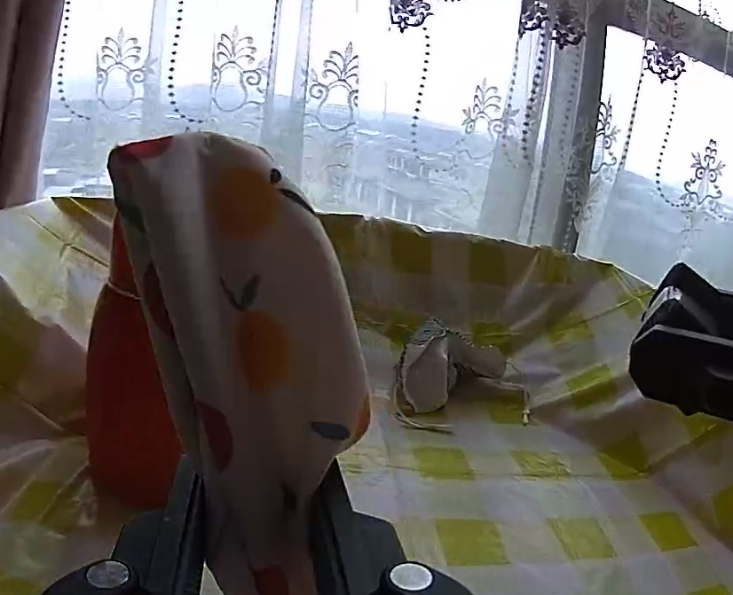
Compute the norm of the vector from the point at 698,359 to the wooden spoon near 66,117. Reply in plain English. I can't answer that: there isn't a wooden spoon in the photo.
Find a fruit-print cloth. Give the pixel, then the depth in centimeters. 254,336, 9.7 cm
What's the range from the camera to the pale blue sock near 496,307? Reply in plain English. This image doesn't seem to have a pale blue sock in it.
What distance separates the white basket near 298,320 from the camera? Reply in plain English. This photo doesn't show any white basket.
